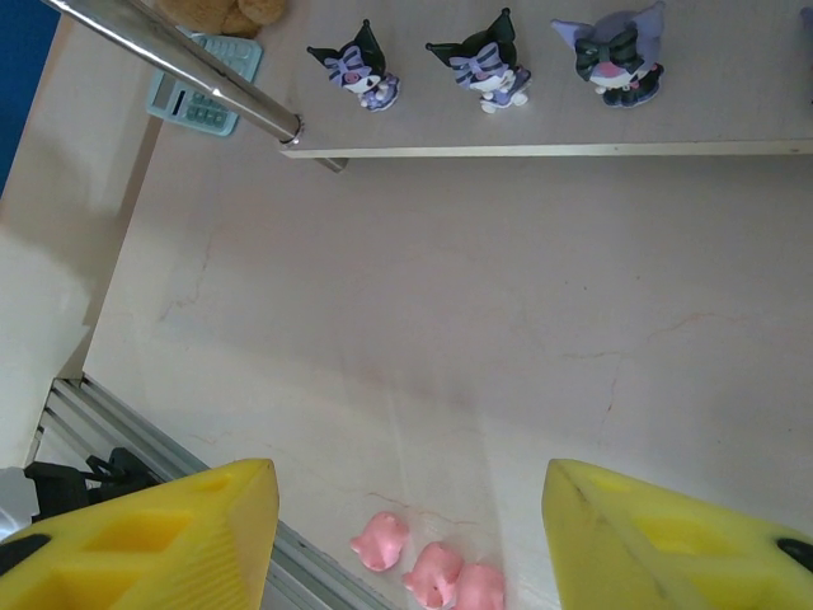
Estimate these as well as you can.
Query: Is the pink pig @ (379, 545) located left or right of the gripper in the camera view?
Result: Left
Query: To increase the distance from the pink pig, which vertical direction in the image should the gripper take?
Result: Up
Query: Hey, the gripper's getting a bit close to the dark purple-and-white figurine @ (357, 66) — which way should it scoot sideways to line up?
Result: Left
